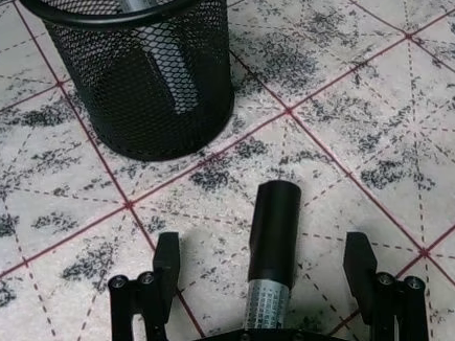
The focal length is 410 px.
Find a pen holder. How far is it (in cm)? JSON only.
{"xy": [123, 58], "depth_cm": 16.3}
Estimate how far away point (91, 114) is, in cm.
20.7
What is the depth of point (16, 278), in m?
0.181
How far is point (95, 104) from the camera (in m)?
0.192
